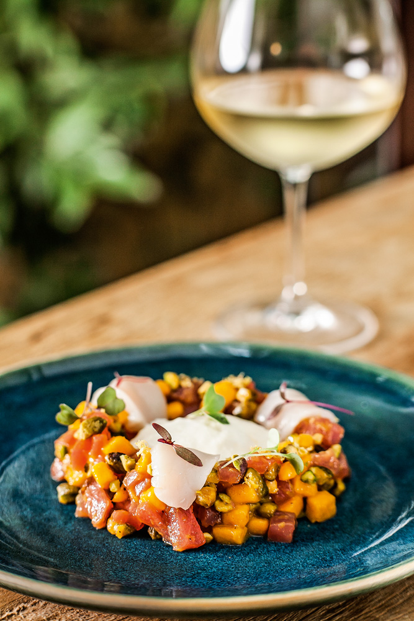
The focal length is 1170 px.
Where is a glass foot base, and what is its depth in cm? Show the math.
Location: (300, 325)
Endpoints: (215, 323), (377, 327)
Size in pixels = √((377 − 215)² + (327 − 323)²) = 162 px
Real size ≈ 8.7 cm
Depth = focal length × real size / size in pixels = 1170 × 8.7 / 162 = 62.8 cm
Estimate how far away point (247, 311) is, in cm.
64.9
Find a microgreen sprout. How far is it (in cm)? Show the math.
Location: (303, 401)
Endpoints: (283, 400), (353, 412)
Size in pixels = √((353 − 283)² + (412 − 400)²) = 71 px
Real size ≈ 2.7 cm
Depth = focal length × real size / size in pixels = 1170 × 2.7 / 71 = 44.5 cm
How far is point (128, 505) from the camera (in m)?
0.405
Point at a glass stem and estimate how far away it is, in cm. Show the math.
Location: (295, 236)
Endpoints: (293, 312), (296, 167)
Size in pixels = √((296 − 293)² + (312 − 167)²) = 145 px
Real size ≈ 7.9 cm
Depth = focal length × real size / size in pixels = 1170 × 7.9 / 145 = 63.7 cm
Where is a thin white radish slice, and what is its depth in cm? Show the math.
Location: (288, 412)
Endpoints: (256, 413), (332, 412)
Size in pixels = √((332 − 256)² + (413 − 412)²) = 76 px
Real size ≈ 2.9 cm
Depth = focal length × real size / size in pixels = 1170 × 2.9 / 76 = 44.6 cm
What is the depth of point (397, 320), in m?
0.643
